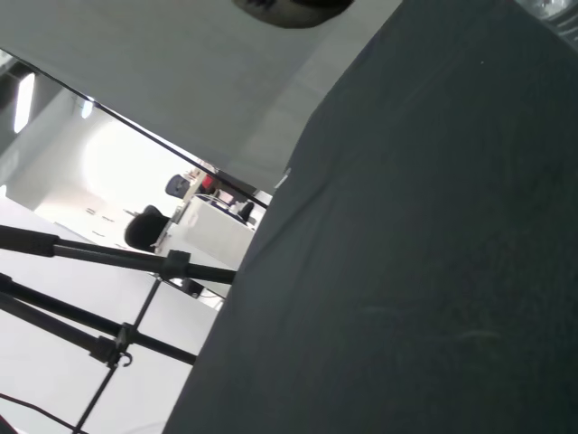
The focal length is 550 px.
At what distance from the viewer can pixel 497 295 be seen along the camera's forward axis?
0.676 ft

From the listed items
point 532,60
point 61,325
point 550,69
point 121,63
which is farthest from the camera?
point 121,63

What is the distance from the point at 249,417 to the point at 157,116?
1931 millimetres

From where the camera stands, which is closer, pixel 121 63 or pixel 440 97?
pixel 440 97

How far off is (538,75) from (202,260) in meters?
2.43

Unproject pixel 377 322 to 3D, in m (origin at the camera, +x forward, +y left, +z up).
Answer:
(0.281, -0.043, -0.053)

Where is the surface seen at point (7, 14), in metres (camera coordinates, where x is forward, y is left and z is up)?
(1.823, 0.930, 0.667)

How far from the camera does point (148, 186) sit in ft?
23.87

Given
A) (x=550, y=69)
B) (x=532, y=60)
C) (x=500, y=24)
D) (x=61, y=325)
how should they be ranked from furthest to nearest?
(x=61, y=325)
(x=500, y=24)
(x=532, y=60)
(x=550, y=69)

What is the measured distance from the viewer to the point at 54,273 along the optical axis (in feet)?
7.00

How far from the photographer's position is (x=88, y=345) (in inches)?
33.71

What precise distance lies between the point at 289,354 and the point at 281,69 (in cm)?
168.2

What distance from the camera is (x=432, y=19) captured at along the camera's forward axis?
0.53 metres

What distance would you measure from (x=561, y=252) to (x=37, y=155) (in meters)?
7.61

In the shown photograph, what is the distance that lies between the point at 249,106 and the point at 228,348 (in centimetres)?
164.8

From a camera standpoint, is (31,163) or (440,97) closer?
(440,97)

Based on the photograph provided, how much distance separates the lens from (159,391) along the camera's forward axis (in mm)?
1994

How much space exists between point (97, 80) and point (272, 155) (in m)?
0.72

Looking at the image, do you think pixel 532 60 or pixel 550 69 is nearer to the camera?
pixel 550 69

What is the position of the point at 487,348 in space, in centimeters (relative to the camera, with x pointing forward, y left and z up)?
(19.5, -6.8, -4.6)

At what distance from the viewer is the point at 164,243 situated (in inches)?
104.96

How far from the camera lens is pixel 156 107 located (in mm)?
2125

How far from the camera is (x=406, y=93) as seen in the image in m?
0.47
